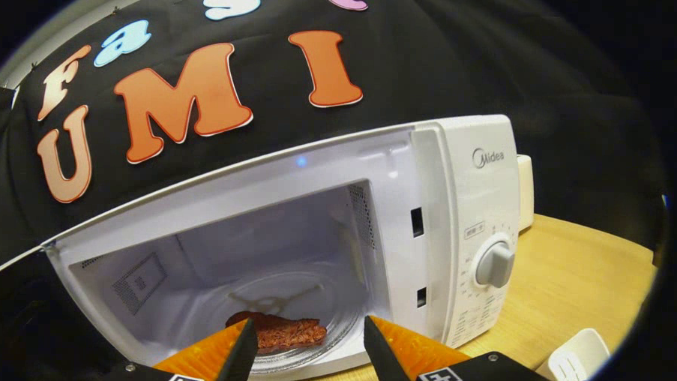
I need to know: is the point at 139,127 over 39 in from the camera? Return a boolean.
false
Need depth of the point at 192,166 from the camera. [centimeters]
52.7
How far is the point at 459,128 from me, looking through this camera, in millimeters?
139
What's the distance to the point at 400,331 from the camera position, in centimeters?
11.3
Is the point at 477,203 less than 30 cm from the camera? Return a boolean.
true
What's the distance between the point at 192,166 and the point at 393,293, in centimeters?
56.9
